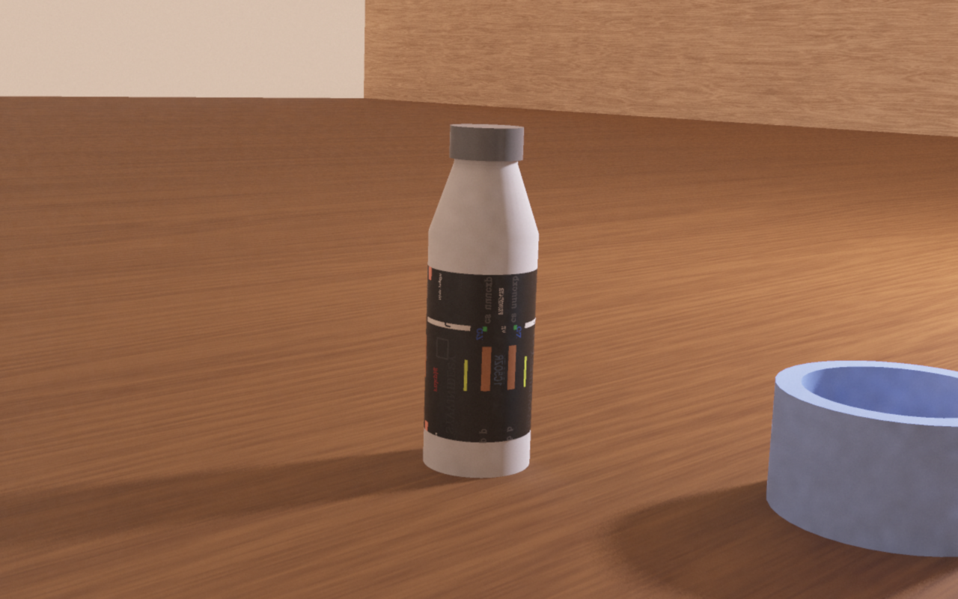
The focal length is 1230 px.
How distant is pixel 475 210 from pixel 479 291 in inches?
1.26

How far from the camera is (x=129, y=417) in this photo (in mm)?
570

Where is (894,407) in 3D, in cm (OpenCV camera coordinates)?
(17.3, 4.5, 51.1)

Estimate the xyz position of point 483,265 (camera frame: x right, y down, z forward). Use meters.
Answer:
(0.002, -0.013, 0.485)

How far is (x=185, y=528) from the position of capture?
43.8 cm

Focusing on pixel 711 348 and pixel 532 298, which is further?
pixel 711 348

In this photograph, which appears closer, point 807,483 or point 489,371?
point 807,483

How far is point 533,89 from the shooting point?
487.8 centimetres

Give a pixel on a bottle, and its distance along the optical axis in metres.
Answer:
(480, 309), 0.488 metres

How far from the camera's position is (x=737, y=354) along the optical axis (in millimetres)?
737

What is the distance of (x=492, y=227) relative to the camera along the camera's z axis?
0.48 metres

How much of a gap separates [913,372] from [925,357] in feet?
0.84

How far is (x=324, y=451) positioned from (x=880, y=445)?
0.754ft

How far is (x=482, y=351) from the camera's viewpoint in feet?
1.61

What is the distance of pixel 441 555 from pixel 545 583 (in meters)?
0.04

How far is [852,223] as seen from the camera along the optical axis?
141.5 cm

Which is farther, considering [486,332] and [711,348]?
[711,348]

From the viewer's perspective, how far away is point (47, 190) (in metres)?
1.49
